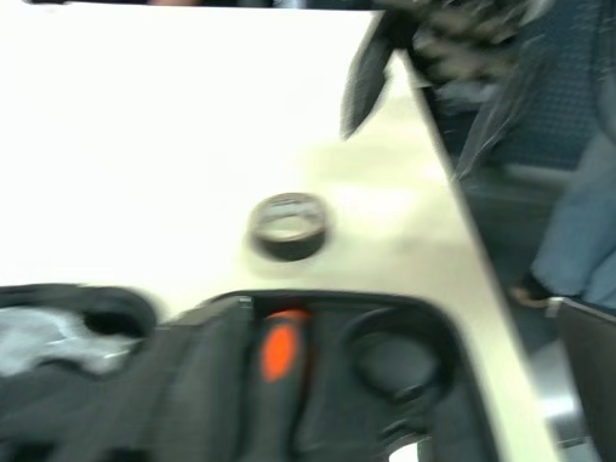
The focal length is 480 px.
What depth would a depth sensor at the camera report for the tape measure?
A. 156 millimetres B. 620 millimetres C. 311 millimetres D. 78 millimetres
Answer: C
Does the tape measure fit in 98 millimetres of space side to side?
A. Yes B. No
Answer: A
